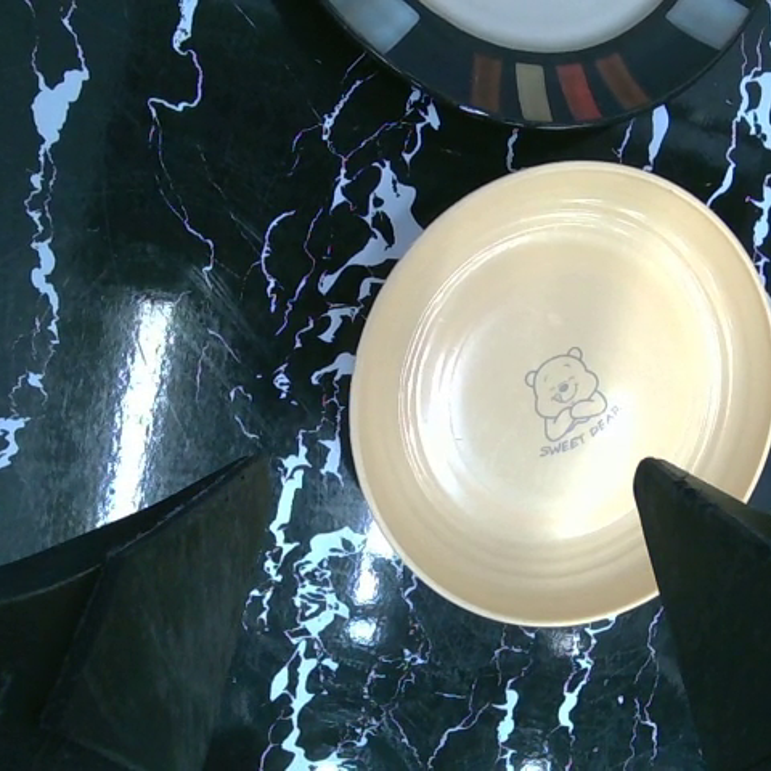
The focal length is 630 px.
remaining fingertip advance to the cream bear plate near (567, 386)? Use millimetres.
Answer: 106 mm more.
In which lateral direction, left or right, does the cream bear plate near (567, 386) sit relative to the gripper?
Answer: Right, judging by the image.
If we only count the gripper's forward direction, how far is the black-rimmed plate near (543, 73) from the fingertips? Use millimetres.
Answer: 173 mm.
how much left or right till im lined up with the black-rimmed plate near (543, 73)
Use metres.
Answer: Approximately 0.032 m right.
